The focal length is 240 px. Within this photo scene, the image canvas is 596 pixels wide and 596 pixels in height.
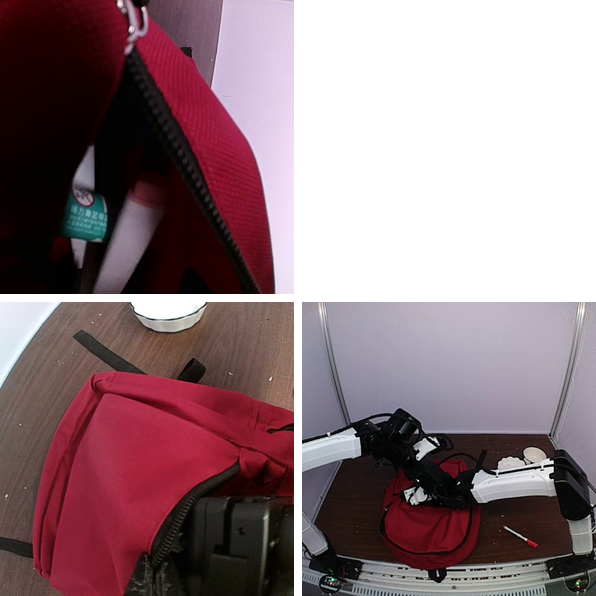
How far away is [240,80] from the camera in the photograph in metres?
0.53

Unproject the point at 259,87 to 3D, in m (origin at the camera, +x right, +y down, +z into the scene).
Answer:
(0.270, -0.141, 0.513)

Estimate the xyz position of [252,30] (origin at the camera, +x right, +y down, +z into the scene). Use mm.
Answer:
(274, -298, 523)

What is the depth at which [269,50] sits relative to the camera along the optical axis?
504 mm

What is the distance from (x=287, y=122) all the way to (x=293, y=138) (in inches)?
1.55

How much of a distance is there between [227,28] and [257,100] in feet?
0.68

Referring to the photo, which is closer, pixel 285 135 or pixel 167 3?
pixel 167 3

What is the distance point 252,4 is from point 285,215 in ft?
1.77

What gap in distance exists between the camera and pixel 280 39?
49.2cm

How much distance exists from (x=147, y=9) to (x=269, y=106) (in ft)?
1.25

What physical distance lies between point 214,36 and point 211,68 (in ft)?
0.27

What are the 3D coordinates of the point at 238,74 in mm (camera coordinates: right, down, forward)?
(224, -176, 536)

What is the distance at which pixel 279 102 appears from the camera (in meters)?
0.49

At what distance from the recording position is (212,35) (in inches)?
18.99

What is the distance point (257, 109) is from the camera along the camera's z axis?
512 mm

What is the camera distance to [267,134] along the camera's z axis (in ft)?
1.64

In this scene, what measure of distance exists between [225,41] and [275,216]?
446mm

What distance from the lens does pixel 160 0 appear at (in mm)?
274

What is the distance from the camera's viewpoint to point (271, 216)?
18.90 inches
